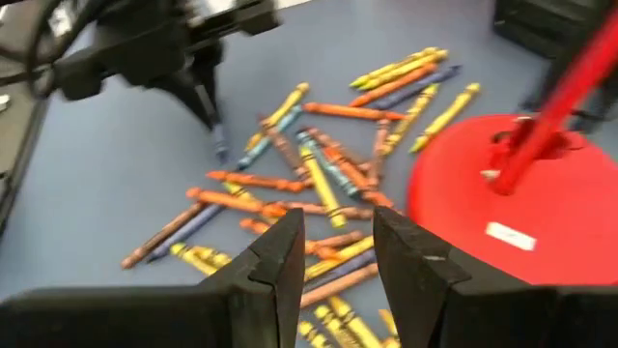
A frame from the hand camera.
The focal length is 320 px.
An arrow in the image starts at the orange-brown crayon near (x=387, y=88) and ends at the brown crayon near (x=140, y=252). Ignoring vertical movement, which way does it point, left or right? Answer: left
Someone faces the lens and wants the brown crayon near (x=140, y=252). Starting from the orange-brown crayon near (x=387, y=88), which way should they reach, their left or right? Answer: right
